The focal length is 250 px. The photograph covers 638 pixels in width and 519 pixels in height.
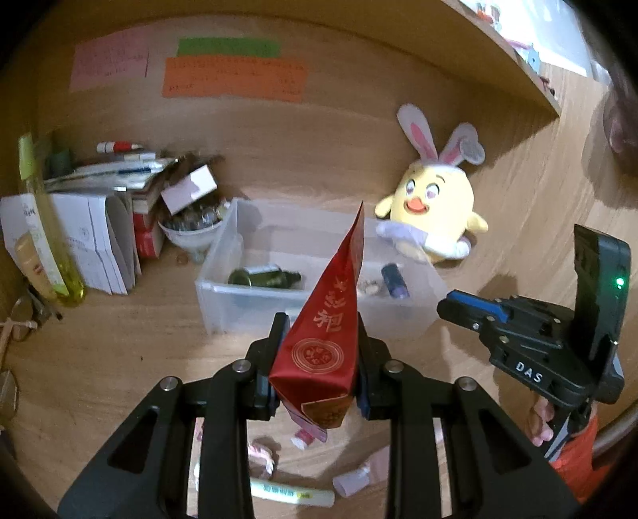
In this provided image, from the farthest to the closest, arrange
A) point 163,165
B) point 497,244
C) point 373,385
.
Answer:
point 497,244
point 163,165
point 373,385

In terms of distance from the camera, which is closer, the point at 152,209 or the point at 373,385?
the point at 373,385

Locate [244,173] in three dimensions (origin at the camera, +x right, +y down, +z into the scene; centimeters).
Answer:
(-11.7, -13.3, 35.6)

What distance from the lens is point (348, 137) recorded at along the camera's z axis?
0.369m

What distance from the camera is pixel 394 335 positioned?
26.9 cm

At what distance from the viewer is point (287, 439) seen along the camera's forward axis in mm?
166

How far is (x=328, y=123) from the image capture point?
0.345m

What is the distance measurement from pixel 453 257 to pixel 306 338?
0.337 meters

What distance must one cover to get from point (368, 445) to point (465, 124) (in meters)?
0.513

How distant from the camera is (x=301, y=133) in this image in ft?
1.130

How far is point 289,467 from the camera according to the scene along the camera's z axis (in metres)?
0.145

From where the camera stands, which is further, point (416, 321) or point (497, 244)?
point (497, 244)

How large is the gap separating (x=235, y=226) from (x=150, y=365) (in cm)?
21.3

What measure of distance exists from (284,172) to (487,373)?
431 millimetres

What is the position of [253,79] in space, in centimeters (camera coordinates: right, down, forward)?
(-9.2, -25.0, 26.7)

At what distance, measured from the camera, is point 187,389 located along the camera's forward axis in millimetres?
66

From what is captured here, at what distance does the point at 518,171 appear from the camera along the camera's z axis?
0.284 metres

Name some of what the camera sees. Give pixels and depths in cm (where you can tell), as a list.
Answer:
- yellow-green bottle [48, 224]
- red packet [322, 331]: 8.2 cm
